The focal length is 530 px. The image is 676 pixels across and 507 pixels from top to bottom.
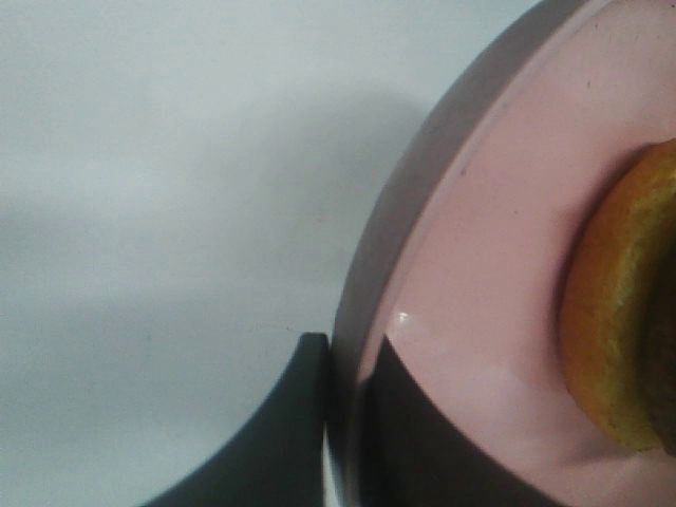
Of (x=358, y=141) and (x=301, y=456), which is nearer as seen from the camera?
(x=301, y=456)

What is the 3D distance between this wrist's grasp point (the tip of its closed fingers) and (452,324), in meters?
0.028

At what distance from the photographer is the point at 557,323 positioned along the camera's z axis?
0.143 metres

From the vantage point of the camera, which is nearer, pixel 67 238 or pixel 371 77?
pixel 67 238

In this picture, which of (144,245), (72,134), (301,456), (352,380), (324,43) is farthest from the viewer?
(324,43)

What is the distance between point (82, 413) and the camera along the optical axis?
226 millimetres

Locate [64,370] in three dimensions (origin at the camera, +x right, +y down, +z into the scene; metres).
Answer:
(-0.111, 0.056, 0.216)

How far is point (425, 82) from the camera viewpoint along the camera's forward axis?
294 millimetres

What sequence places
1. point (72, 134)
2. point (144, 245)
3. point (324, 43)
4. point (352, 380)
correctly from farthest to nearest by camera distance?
point (324, 43) > point (144, 245) > point (72, 134) > point (352, 380)

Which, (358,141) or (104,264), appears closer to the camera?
(104,264)

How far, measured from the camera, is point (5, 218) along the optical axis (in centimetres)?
18.9

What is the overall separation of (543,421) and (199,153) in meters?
0.165

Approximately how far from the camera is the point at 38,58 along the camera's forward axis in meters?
0.182

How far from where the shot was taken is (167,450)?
0.256m

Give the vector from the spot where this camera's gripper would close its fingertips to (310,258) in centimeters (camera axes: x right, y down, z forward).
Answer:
(-1.5, -1.8, 15.7)

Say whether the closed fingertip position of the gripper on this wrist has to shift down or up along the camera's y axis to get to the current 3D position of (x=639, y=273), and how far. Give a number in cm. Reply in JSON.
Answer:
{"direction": "up", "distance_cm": 2.1}

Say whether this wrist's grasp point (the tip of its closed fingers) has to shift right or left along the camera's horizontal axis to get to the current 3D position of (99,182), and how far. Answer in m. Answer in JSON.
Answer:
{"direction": "left", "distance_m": 0.092}

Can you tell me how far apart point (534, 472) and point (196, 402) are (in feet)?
0.555

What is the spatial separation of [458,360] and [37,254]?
6.29 inches

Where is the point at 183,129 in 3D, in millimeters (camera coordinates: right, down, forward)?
(-64, -43, 219)

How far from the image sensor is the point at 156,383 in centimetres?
24.3

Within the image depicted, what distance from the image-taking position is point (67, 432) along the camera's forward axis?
0.224 metres

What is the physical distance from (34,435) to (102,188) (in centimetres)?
10.5

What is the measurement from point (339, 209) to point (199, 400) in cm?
11.9

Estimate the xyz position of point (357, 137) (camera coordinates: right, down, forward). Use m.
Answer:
(0.010, -0.050, 0.275)

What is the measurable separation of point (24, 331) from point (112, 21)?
0.120 m

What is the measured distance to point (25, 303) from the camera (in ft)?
0.657
